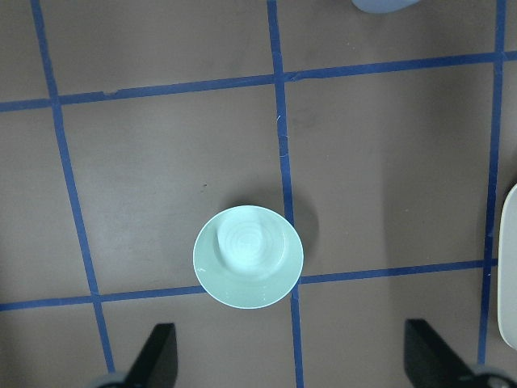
- required lateral move for the mint-green bowl at [247, 255]: Left
- the mint-green bowl at [247, 255] along-axis offset from the gripper tips: 28.7 centimetres
